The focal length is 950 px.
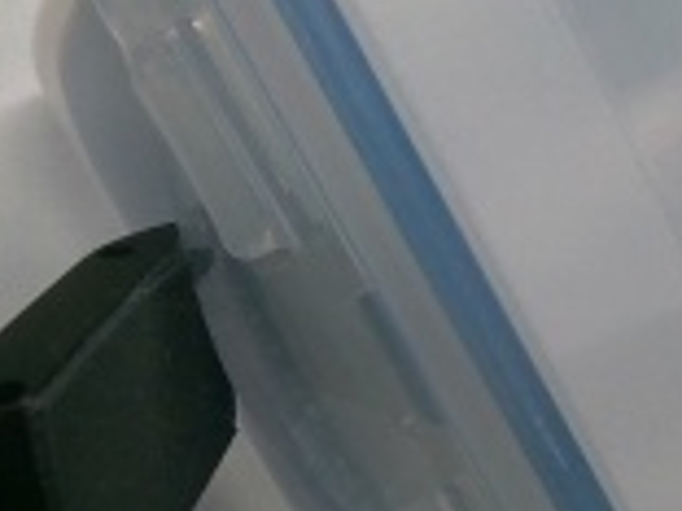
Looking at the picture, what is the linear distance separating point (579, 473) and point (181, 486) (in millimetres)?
40

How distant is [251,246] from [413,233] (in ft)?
0.063

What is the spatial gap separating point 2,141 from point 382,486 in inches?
3.14

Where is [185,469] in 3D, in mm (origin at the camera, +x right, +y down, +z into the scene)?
(-15, 21, 98)

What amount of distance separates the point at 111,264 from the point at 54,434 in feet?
0.080

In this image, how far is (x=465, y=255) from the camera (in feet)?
0.255

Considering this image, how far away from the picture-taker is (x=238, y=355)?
103mm

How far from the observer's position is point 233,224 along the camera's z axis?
0.300ft

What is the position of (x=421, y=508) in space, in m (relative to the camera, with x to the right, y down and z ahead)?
(0.008, 0.024, 0.090)

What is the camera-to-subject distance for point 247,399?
0.353 feet

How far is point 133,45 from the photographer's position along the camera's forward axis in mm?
90

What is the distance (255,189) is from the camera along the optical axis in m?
0.086

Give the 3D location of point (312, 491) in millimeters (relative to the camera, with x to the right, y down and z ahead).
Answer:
(-3, 27, 110)

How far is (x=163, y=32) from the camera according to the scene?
8.5 cm

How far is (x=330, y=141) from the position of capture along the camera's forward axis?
78 mm

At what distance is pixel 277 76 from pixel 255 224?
16mm

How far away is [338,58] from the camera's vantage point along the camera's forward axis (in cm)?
7.7
